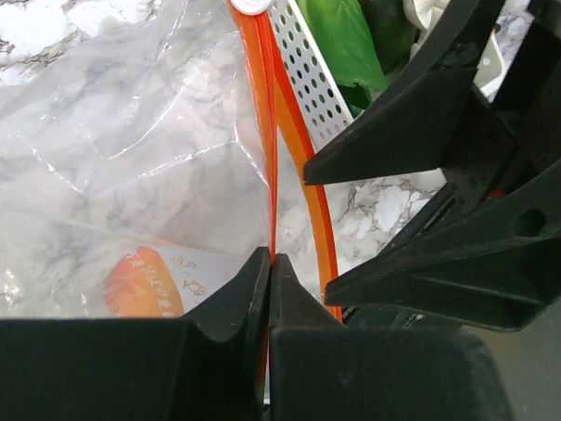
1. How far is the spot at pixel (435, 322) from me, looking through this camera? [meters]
Around 0.428 meters.
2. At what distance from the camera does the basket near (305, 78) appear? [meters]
The depth is 0.324 meters.
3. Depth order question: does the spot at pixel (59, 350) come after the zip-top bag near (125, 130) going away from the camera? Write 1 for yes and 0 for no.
0
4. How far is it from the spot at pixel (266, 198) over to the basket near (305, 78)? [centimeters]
The distance is about 11.7 centimeters.
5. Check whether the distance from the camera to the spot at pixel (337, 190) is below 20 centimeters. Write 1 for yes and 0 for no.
0
